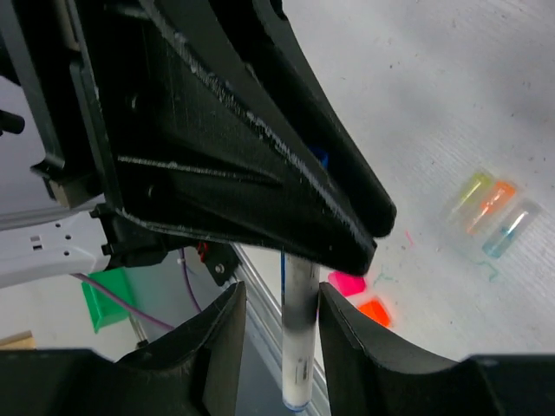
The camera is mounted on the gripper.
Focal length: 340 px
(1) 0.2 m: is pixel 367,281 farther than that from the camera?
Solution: Yes
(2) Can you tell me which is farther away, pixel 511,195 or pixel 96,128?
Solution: Pixel 511,195
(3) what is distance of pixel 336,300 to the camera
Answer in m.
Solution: Around 0.113 m
